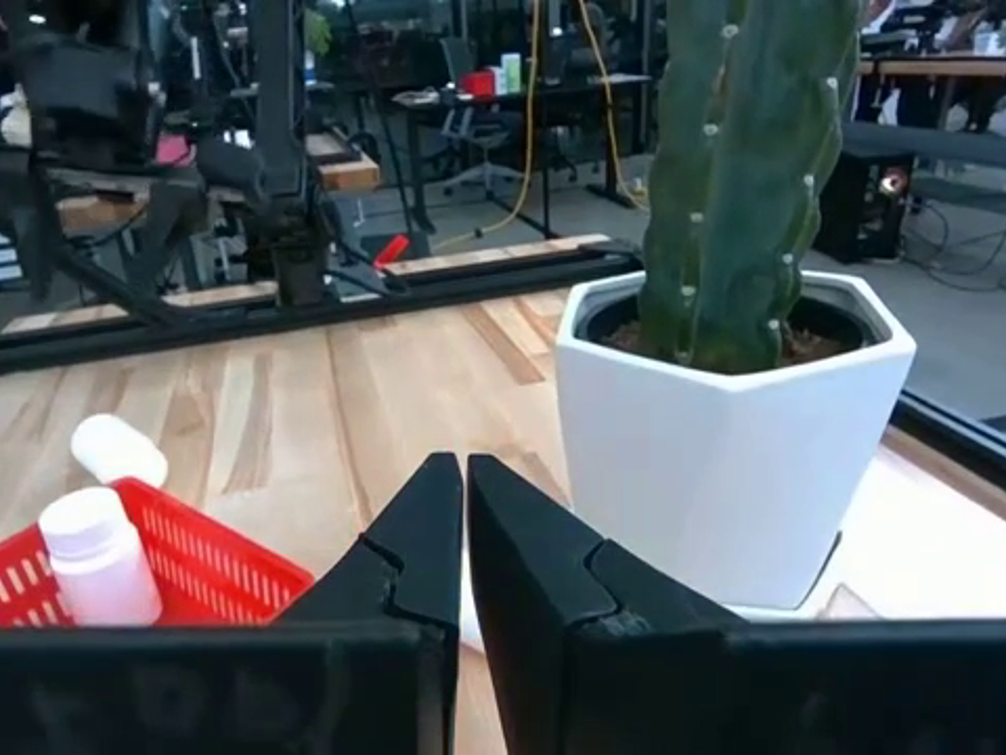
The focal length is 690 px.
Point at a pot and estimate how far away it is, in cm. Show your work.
Location: (719, 460)
Opposite edges: (557, 340), (861, 471)
Apparent size = sqrt((861 - 557)^2 + (471 - 340)^2) = 331 px
True size: about 12.4 cm
Depth = focal length * true size / apparent size = 690 * 12.4 / 331 = 25.8 cm
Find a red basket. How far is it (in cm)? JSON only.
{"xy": [227, 579], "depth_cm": 32.1}
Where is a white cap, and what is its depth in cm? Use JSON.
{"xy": [114, 451], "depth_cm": 44.8}
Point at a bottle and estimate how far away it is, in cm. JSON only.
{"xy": [95, 552], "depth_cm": 30.8}
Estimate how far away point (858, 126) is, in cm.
323.4
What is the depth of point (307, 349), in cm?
66.0
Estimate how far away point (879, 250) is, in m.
3.202
